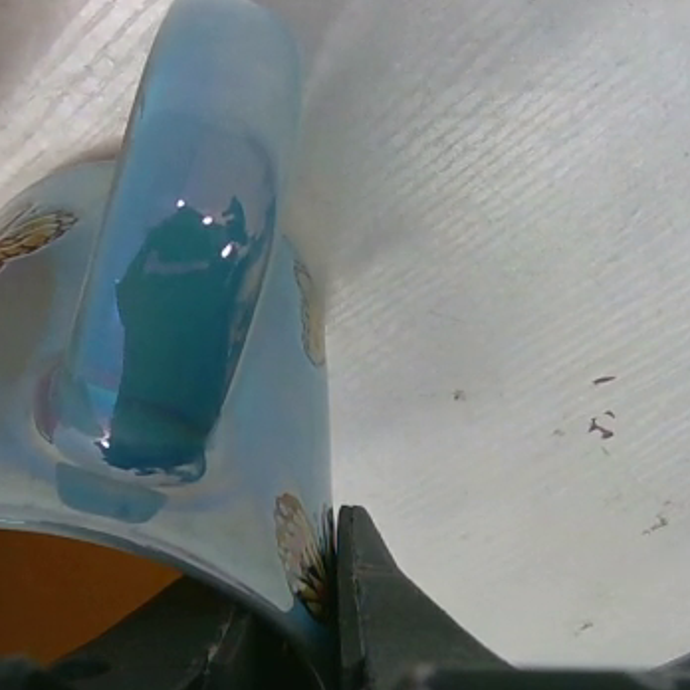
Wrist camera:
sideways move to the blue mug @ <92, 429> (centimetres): 2.2 to the left
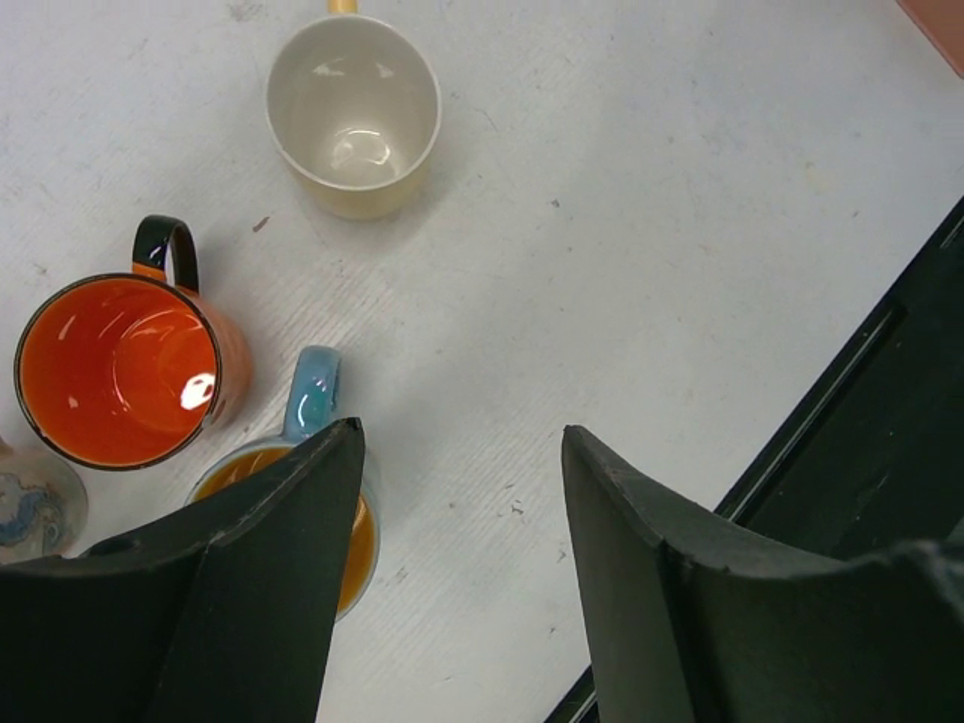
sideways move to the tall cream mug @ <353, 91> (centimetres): 6.7 to the left
